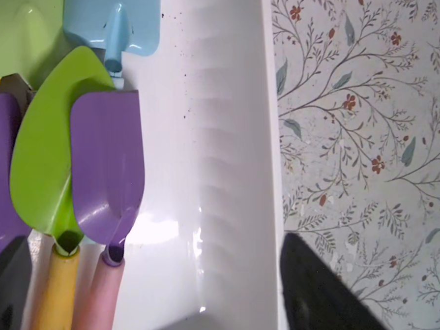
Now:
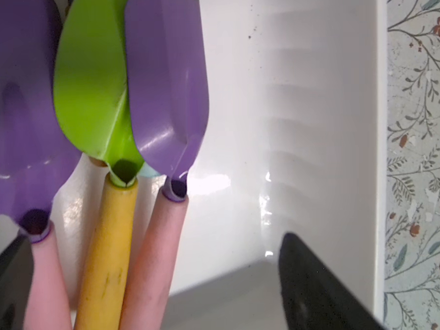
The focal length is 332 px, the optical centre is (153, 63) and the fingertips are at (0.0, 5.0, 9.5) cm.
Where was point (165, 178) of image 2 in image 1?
[104, 245]
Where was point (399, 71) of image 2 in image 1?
[316, 140]
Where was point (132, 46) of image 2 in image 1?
[76, 140]
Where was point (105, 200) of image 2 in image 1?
[51, 268]
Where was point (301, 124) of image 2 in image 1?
[226, 192]
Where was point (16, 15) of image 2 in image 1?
out of view
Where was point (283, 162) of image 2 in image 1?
[213, 224]
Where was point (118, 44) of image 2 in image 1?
[65, 137]
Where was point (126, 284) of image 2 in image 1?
out of view
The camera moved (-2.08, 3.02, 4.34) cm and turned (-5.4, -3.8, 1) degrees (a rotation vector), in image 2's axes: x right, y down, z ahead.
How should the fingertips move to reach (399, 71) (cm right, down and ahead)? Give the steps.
Same point in image 1: (316, 140)
Lens distortion: small
With the camera's turn undone = (316, 140) rotated by (5.4, 3.8, -1) degrees = (342, 107)
Parallax in x = 342 - 399 = -57 px
Pixels from centre = 342 - 153 = 189 px
Depth = (focal length * move right - pixels from centre * move ahead) / parallax = (332 * (-2.08) - 189 * 4.34) / (-57) = (-690.56 - 820.26) / (-57) = -1510.82 / (-57) = 26.5 cm
Right of the camera = (x - centre x) * depth / focal length = (399 - 153) * 26.5 / 332 = 19.6 cm
Down from the camera = (y - centre y) * depth / focal length = (71 - 63) * 26.5 / 332 = 0.6 cm
From the fingertips = (right, down, depth) - fingertips = (19.6, 0.6, 26.5) - (0.0, 5.0, 9.5) = (19.6, -4.4, 17.0) cm
Would closing now pinch that exact spot? no
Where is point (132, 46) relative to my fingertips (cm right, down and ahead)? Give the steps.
Same point in image 1: (76, 140)
Lens distortion: small, but non-square pixels can throw off triangulation
Depth: about 14.8 cm
Right of the camera = (x - centre x) * depth / focal length = (132 - 153) * 14.8 / 332 = -0.9 cm
Down from the camera = (y - centre y) * depth / focal length = (46 - 63) * 14.8 / 332 = -0.8 cm
From the fingertips = (right, down, depth) - fingertips = (-0.9, -0.8, 14.8) - (0.0, 5.0, 9.5) = (-0.9, -5.8, 5.3) cm
Would closing now pinch that exact spot? no
